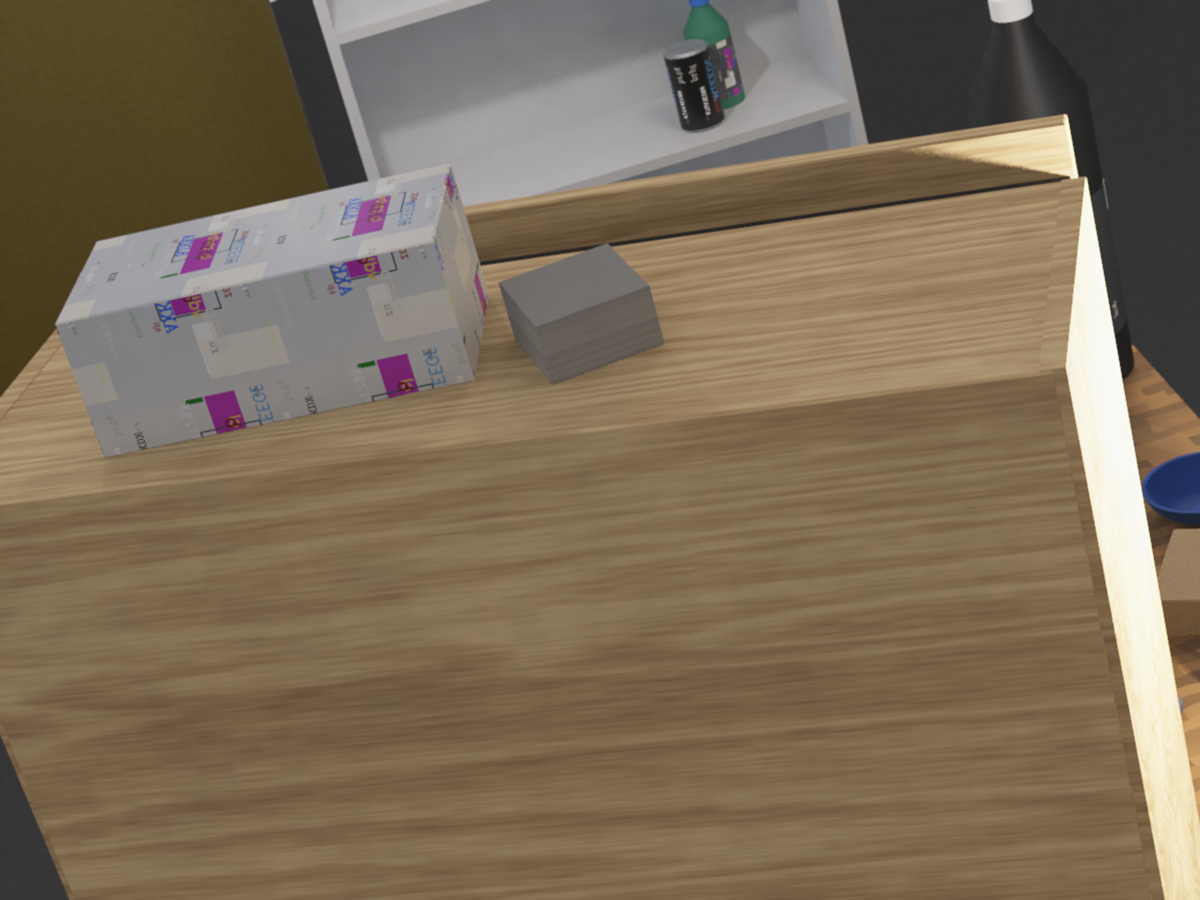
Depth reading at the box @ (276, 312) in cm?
Approx. 113.1 cm.
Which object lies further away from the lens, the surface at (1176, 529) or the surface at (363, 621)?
The surface at (1176, 529).
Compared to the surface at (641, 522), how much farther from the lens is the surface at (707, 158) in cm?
Approx. 299.2 cm.
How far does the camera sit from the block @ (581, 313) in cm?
Approx. 111.2 cm.
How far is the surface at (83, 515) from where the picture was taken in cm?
Approx. 114.5 cm.
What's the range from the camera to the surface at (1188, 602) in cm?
Approx. 169.0 cm.
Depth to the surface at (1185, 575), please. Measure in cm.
Approx. 171.6 cm.
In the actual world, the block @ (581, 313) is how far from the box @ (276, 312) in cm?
Approx. 13.1 cm.
